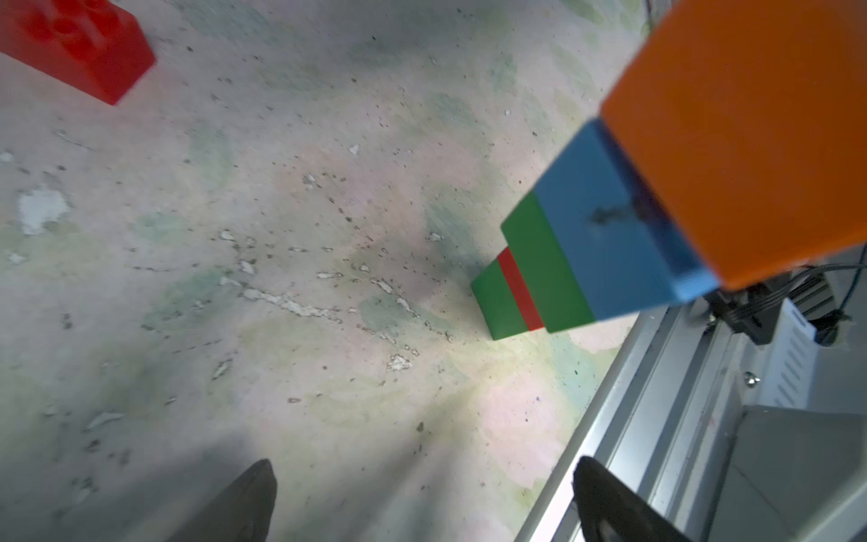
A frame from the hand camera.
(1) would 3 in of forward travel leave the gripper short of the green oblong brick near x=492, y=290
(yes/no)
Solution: no
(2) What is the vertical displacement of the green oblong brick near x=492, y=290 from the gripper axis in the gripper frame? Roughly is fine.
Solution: 1 in up
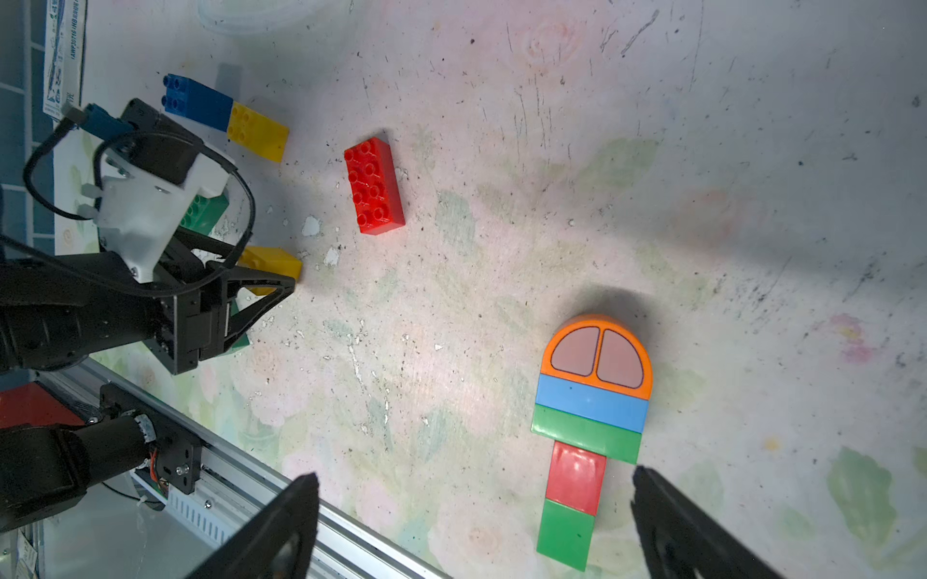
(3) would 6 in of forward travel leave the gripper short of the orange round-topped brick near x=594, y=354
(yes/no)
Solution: no
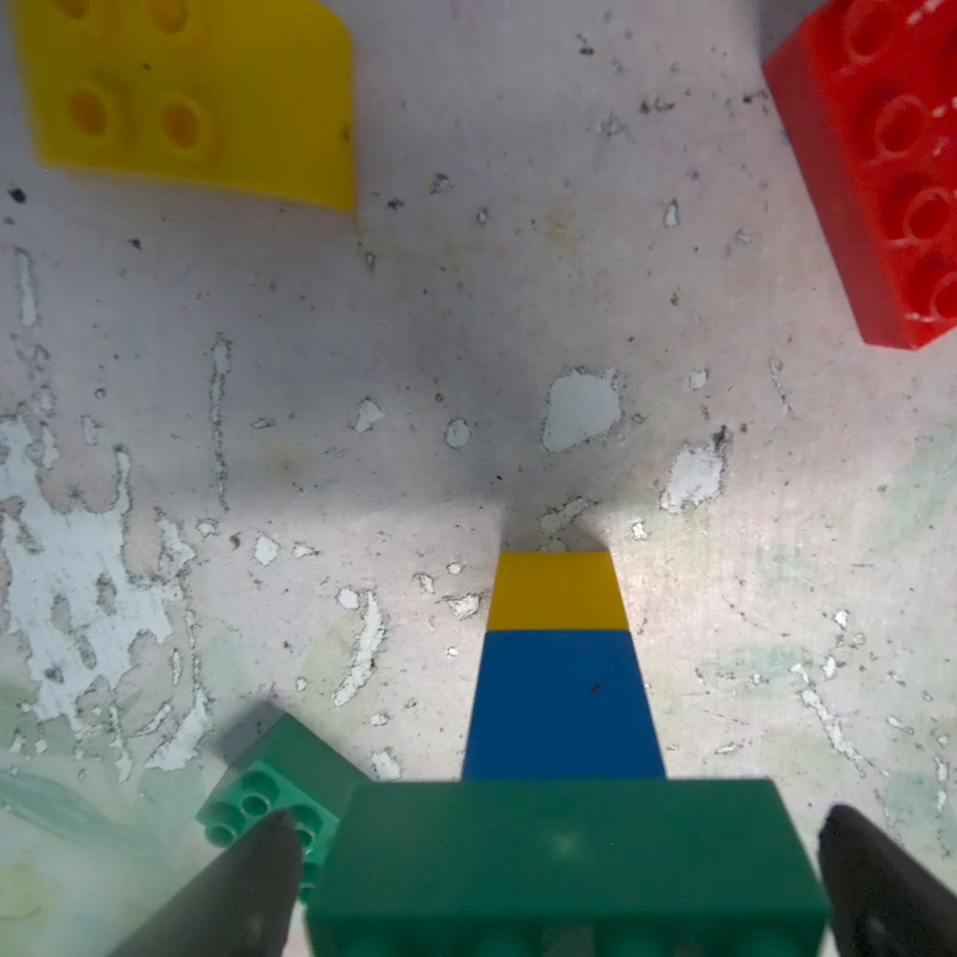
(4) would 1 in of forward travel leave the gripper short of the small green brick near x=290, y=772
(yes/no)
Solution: yes
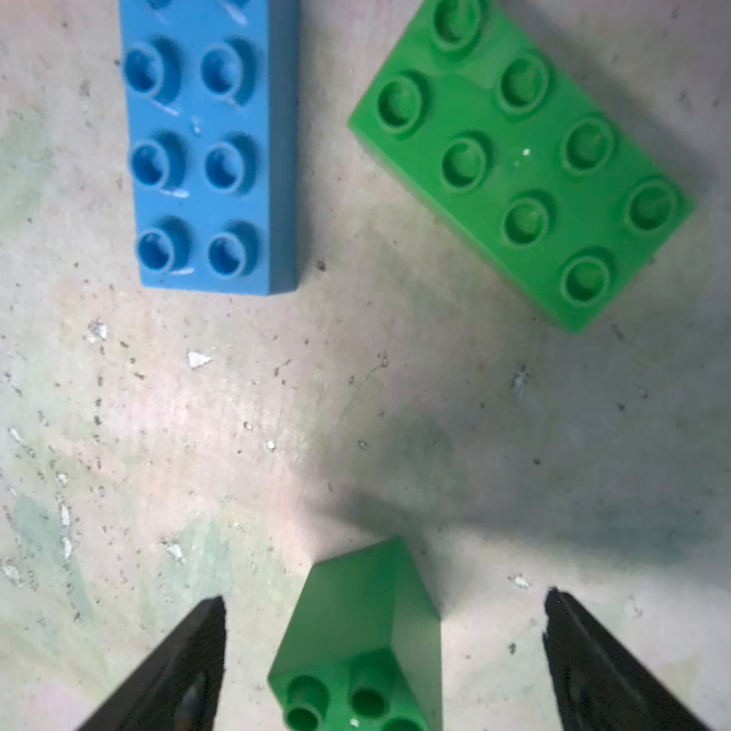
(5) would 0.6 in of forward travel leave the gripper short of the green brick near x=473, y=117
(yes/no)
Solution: yes
